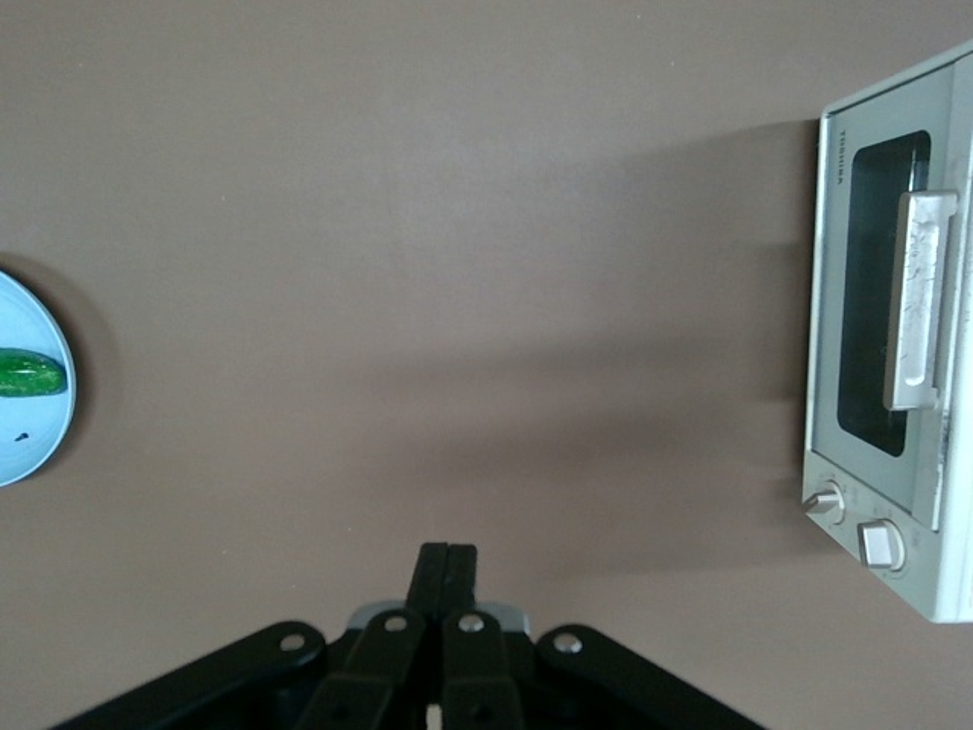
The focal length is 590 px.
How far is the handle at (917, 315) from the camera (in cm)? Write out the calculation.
Actual size ≈ 13.2 cm
Edge pixels: (909, 408), (929, 192)
Size in pixels = √((929 − 909)² + (408 − 192)²) = 217 px
Distance from the camera = focal length × actual size ÷ size in pixels = 590 × 13.2 ÷ 217 = 35.9 cm
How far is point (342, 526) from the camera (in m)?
0.591
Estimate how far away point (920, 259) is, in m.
0.350
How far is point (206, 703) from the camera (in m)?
0.088
